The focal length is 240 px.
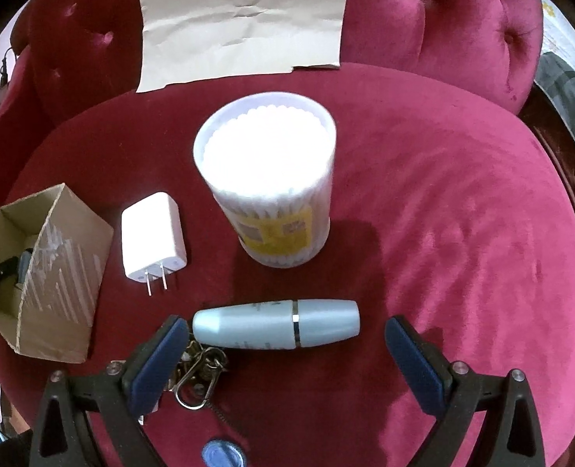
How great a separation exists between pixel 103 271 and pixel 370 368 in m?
0.202

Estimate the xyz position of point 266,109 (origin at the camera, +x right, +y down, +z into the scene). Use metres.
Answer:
(-0.009, -0.054, 0.094)

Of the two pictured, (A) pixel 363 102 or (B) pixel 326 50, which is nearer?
(A) pixel 363 102

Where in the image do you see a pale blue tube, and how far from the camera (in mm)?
(277, 324), 107 mm

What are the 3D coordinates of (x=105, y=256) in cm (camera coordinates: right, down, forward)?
(-14.6, 1.6, 15.1)

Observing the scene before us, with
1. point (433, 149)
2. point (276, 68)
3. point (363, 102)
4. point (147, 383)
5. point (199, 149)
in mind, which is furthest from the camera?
point (276, 68)

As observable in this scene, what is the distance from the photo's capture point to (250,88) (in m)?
0.236

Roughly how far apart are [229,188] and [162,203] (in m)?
0.084

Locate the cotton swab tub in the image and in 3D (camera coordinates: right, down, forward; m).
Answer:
(269, 180), at (-0.006, -0.018, 0.081)

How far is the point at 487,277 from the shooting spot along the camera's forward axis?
0.130 meters

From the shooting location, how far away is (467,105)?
224 mm

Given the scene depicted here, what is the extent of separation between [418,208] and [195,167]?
17.8 cm

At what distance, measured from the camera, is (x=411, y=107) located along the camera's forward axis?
208 mm

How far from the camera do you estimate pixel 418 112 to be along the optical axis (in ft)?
0.669

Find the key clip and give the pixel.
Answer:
(199, 371)

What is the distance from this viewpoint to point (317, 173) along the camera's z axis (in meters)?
0.078

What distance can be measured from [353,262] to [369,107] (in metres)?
0.164

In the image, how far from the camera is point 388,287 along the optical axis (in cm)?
13.3

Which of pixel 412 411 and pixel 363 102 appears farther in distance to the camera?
pixel 363 102

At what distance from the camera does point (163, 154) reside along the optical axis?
7.73 inches

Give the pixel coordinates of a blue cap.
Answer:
(224, 460)

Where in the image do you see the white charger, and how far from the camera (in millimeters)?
[155, 243], 130 millimeters
